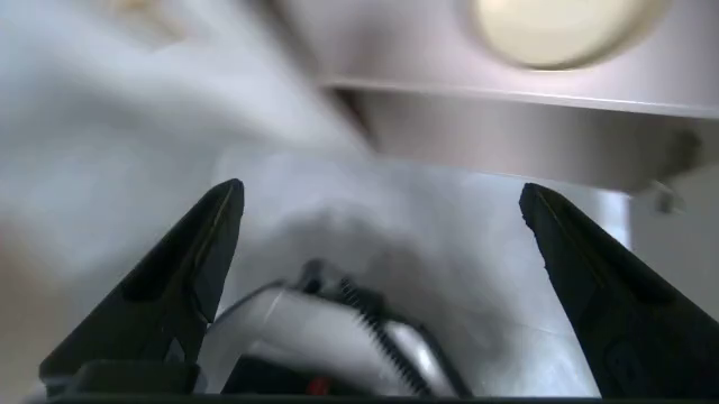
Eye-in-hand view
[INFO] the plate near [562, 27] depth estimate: 305 millimeters.
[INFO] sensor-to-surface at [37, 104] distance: 499 millimeters.
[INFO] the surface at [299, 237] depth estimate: 790 millimeters.
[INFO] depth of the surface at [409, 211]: 720 millimeters.
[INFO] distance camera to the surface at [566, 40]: 302 millimeters.
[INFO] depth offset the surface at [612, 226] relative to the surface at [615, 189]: 105 millimeters.
